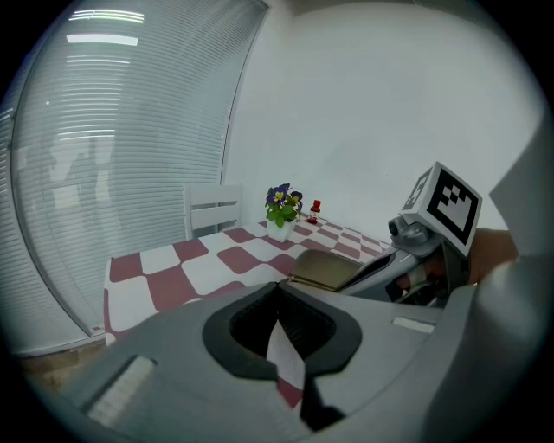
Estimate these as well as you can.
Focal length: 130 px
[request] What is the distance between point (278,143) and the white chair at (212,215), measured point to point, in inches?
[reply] Around 23.7 in
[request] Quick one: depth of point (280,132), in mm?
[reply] Around 734 mm
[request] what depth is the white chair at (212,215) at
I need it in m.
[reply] Around 0.699 m
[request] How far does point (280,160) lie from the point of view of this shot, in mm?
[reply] Around 775 mm
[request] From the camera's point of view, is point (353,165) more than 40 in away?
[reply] No
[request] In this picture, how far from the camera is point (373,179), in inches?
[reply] Around 20.4 in
